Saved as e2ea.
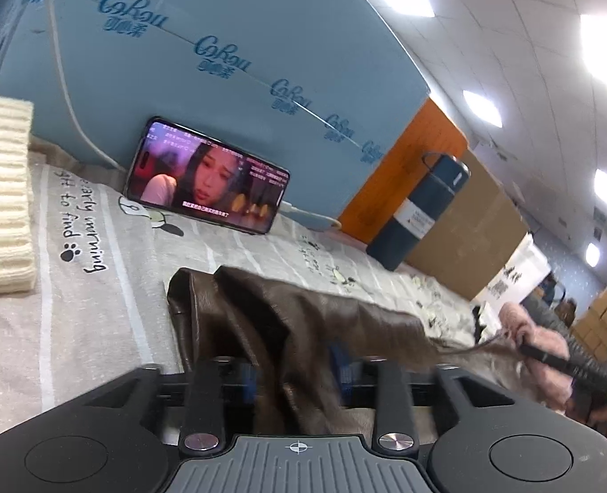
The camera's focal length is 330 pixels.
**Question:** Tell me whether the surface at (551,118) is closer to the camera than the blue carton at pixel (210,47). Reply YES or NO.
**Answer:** NO

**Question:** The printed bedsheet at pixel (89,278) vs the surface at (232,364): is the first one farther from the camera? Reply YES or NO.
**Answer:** YES

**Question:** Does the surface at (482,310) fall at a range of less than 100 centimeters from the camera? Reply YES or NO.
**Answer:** YES

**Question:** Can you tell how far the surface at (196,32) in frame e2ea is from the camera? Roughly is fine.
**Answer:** About 21 centimeters from the camera.

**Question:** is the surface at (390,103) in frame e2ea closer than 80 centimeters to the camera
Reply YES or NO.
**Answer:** YES

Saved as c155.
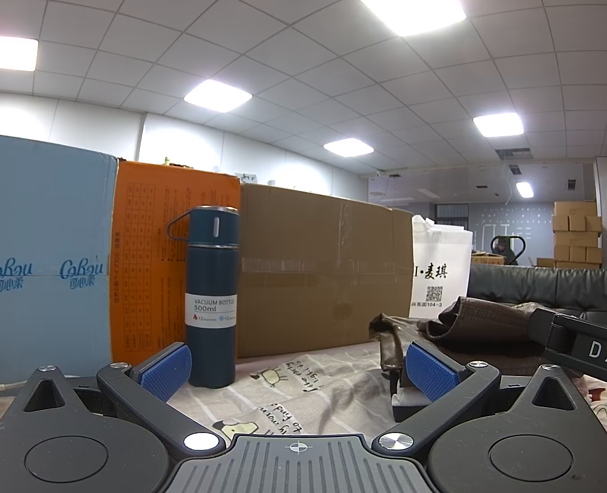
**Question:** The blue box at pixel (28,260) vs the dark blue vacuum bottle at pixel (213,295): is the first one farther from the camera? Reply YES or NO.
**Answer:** NO

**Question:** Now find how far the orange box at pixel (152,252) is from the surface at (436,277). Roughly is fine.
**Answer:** Looks like 71 centimeters.

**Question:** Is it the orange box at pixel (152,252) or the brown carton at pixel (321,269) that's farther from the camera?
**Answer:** Looks like the brown carton.

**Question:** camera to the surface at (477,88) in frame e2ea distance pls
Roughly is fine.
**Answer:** Around 372 centimeters.

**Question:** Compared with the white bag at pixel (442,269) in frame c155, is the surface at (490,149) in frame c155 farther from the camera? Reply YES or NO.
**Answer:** YES

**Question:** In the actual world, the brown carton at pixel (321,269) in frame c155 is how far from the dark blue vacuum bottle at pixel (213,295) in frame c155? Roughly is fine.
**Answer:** That's roughly 26 centimeters.

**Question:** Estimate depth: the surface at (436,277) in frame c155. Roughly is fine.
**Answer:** That's 84 centimeters.

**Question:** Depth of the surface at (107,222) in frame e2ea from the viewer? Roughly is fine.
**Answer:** Around 19 centimeters.

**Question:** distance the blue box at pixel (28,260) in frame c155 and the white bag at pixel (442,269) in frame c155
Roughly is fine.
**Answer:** Somewhere around 88 centimeters.

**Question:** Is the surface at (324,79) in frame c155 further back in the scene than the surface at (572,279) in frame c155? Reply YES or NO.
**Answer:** YES

